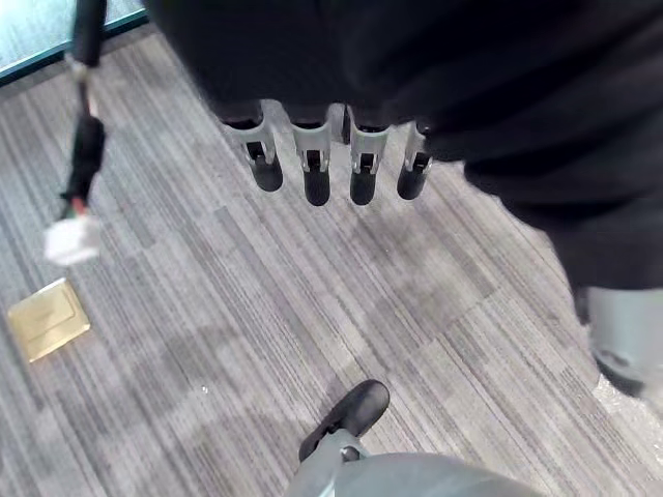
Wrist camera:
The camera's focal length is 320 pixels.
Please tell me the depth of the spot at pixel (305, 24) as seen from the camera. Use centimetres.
Maybe 6.6 centimetres.

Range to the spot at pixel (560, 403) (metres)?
Maybe 0.586 metres.

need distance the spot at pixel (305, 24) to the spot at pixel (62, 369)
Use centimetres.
I'd say 72.7 centimetres.

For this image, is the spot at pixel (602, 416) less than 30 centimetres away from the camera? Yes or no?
No.

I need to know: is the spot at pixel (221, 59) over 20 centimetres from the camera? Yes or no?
No.

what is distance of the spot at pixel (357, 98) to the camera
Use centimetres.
7.9 centimetres from the camera.

